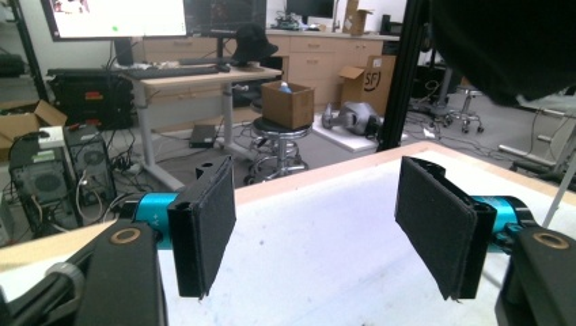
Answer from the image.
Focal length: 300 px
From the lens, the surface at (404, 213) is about 11 cm away.
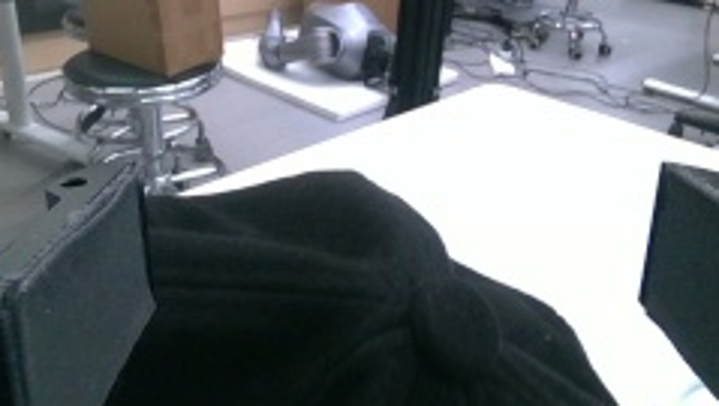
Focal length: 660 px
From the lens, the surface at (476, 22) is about 363 cm away.
